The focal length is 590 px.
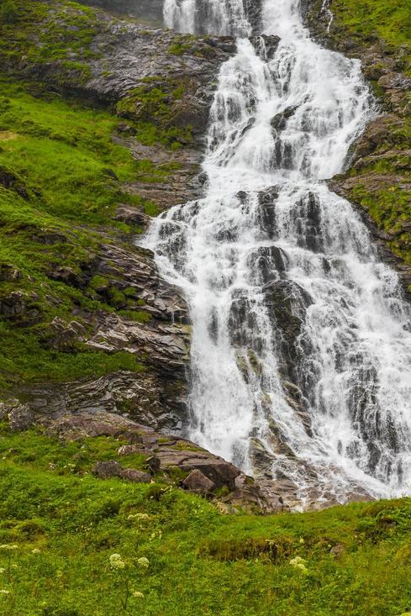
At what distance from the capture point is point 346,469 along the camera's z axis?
20932 mm

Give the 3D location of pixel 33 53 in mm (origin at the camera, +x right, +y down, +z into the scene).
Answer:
(-14966, -22096, 50193)

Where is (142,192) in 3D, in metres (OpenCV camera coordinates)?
(-3.97, -7.26, 36.96)

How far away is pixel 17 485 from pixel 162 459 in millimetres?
4556

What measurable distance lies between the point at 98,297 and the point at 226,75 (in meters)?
28.3

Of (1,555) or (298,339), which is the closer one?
(1,555)

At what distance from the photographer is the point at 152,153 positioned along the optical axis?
42327 mm

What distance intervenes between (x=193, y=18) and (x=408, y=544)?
55706 millimetres

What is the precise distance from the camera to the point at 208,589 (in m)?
8.66

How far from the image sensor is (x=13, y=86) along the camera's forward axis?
4819 cm

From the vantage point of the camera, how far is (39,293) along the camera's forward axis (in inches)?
899

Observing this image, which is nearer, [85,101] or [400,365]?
[400,365]

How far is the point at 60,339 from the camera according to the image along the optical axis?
71.8 feet

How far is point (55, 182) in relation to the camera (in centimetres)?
3518

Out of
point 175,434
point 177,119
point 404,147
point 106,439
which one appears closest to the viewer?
point 106,439

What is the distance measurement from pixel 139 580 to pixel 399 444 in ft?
50.3

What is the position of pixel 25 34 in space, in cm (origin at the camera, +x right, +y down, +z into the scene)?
(-1609, -2440, 5158)

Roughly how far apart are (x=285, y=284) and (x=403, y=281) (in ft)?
19.1

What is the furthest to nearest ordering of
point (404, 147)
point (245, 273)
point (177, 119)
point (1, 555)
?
1. point (177, 119)
2. point (404, 147)
3. point (245, 273)
4. point (1, 555)

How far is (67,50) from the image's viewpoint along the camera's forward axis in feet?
165

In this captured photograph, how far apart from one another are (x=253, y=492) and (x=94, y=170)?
26.3m

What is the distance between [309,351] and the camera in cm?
2513

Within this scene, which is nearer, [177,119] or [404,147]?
[404,147]
